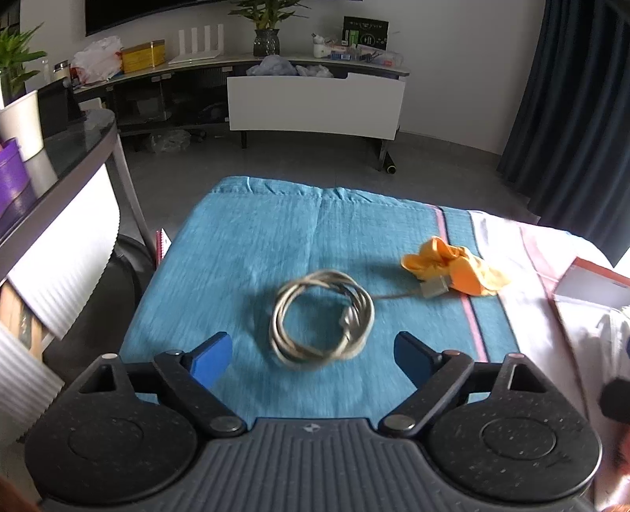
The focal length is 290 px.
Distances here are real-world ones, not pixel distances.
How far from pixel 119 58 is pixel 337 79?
37.92 inches

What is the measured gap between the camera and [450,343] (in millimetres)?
186

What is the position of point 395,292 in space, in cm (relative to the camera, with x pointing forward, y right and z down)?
(21.0, 5.9, 1.6)

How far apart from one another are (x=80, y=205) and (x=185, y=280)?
279 mm

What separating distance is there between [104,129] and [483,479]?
495 millimetres

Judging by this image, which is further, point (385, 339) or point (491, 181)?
point (491, 181)

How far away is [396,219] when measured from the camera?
0.864 ft

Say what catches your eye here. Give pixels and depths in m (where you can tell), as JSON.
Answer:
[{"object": "coiled grey-white cable", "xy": [320, 320]}, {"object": "crumpled yellow cloth", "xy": [458, 267], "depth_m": 0.206}, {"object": "blue striped cloth", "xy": [252, 243], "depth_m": 0.234}]

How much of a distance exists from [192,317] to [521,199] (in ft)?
4.728

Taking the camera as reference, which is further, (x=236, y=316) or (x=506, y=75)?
(x=506, y=75)

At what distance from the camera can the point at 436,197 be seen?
1.036 metres

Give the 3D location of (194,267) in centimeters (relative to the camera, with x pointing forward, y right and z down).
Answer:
(21.3, -9.2, -0.2)

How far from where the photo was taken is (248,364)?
0.161 meters

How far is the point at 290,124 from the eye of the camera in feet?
2.960

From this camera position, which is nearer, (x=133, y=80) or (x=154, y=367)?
(x=154, y=367)

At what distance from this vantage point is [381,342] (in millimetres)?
183

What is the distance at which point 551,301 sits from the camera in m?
0.214

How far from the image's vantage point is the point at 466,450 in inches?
1.88
